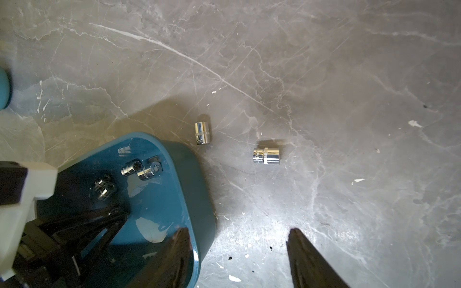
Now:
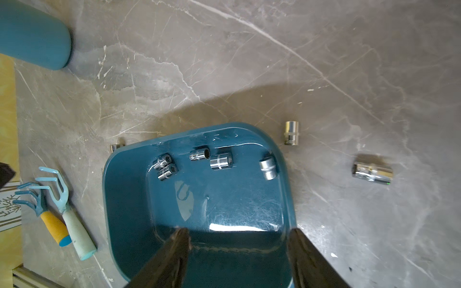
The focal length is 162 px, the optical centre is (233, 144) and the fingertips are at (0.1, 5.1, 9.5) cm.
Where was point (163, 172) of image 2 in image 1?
[101, 192]
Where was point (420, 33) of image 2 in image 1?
[284, 30]
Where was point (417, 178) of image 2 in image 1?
[305, 153]
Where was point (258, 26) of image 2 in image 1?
[165, 43]
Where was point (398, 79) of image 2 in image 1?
[276, 71]
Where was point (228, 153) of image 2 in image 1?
[154, 163]
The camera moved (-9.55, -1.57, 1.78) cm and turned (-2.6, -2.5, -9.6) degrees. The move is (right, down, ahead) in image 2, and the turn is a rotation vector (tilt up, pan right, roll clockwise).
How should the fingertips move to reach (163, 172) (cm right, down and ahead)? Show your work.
Same point in image 1: (101, 192)
Lens distortion: small
Without the rotation = (101, 192) rotated by (2.6, 2.5, 9.6) degrees = (108, 162)
Disparity in x = 108 - 163 = -55 px
Pixels from centre = 108 - 233 = -125 px
Depth = (focal length * move right - pixels from centre * move ahead) / disparity = (162 * (-9.55) - (-125) * 1.78) / (-55) = (-1547.1 - (-222.5)) / (-55) = -1324.6 / (-55) = 24.1 cm
Right of the camera ≈ -10.5 cm
Down from the camera ≈ 3.9 cm
From the fingertips = (right, down, depth) - fingertips = (-10.5, 3.9, 24.1) - (0.1, 5.1, 9.5) = (-10.6, -1.2, 14.6) cm
Between the fingers? no
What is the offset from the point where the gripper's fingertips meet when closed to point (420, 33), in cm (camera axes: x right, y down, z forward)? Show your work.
Same point in image 1: (284, 30)
Lens distortion: small
Without the rotation = (284, 30) rotated by (2.6, 2.5, 9.6) degrees = (314, 28)
Disparity in x = 314 - 420 = -106 px
Pixels from centre = 314 - 233 = 81 px
Depth = (focal length * move right - pixels from centre * move ahead) / disparity = (162 * (-9.55) - 81 * 1.78) / (-106) = (-1547.1 - 144.18) / (-106) = -1691.28 / (-106) = 16.0 cm
Right of the camera ≈ 18.6 cm
Down from the camera ≈ -10.3 cm
From the fingertips = (right, down, depth) - fingertips = (18.6, -10.3, 16.0) - (0.1, 5.1, 9.5) = (18.5, -15.4, 6.5) cm
Between the fingers? no
